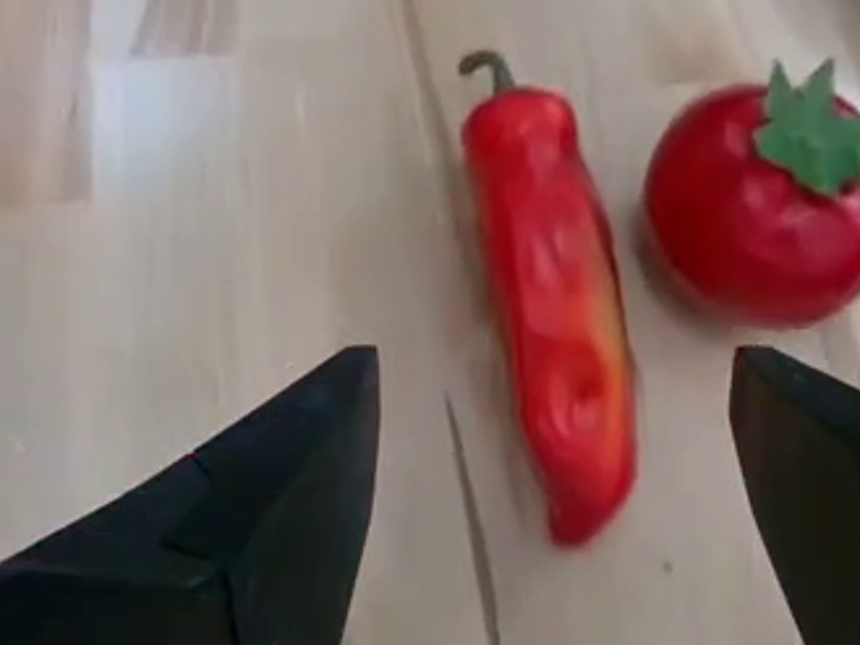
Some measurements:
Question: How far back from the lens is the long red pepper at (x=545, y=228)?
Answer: Its depth is about 22.0 cm.

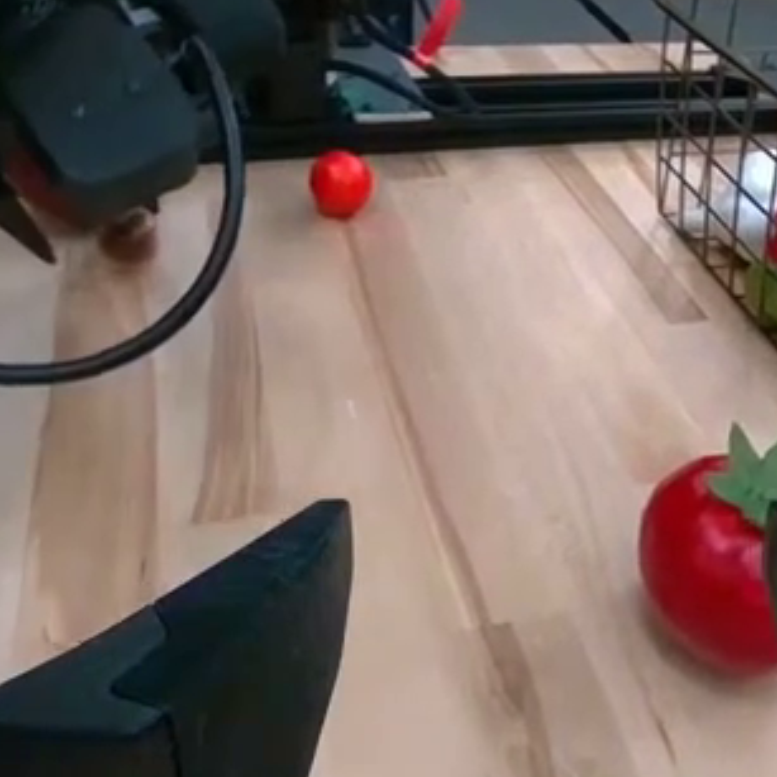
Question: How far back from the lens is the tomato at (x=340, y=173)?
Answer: Its depth is about 44.1 cm.

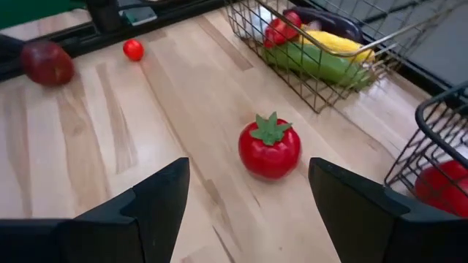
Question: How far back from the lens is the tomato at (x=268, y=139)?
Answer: Its depth is about 24.1 cm.

